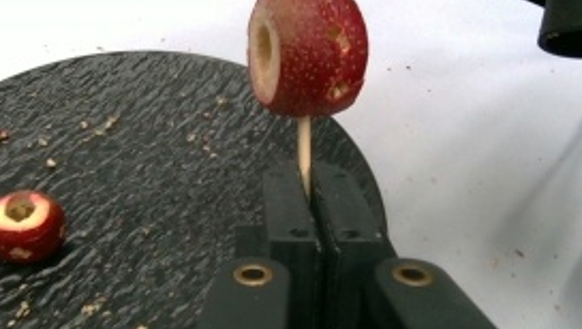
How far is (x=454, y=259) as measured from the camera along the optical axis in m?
0.221

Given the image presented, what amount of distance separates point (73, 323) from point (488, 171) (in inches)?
8.79

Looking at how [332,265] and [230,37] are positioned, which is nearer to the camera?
[332,265]

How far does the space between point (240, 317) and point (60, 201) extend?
0.163 m

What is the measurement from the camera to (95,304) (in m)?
0.166

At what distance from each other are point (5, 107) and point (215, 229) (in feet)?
0.401

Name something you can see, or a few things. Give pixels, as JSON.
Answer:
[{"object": "thin wooden skewer", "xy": [304, 137]}]

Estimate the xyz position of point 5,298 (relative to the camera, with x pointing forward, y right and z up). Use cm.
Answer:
(16.0, -10.4, -4.9)

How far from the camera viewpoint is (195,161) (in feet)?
0.741

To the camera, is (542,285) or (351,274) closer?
(351,274)

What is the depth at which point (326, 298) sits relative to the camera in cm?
8.1

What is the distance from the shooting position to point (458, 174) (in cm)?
26.2

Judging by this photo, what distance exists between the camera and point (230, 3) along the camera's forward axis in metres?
0.361

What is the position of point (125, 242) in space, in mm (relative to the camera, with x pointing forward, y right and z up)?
(188, -69, -33)

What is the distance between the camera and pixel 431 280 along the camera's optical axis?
2.81 inches

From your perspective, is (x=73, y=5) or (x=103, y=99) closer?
(x=103, y=99)

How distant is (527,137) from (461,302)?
26.1cm

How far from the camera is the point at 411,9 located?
39.6cm
